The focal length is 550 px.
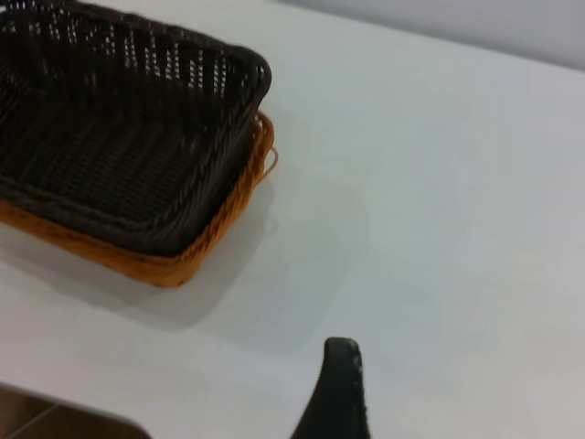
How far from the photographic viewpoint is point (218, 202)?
1.596 feet

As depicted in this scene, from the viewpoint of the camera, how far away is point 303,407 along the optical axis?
18.64 inches

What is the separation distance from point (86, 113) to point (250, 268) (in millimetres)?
253

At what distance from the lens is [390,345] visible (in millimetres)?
509

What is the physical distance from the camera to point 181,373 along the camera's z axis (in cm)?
48.3

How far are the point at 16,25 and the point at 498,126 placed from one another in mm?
546

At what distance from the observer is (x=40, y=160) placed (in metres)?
0.574

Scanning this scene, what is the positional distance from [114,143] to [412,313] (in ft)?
1.156

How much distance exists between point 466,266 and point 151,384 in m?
0.322

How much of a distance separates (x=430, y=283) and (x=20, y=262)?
1.297 feet

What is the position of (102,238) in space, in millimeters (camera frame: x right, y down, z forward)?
(-150, 11, 452)

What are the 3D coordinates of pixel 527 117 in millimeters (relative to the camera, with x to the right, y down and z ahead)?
(295, -132, 690)

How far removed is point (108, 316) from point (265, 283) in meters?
0.147

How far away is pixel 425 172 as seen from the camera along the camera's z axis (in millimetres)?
630

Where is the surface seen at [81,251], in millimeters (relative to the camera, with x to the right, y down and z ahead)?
(-177, 24, 480)

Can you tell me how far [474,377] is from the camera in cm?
49.8

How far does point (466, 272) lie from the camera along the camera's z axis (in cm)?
55.7

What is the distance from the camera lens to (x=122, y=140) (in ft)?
1.948
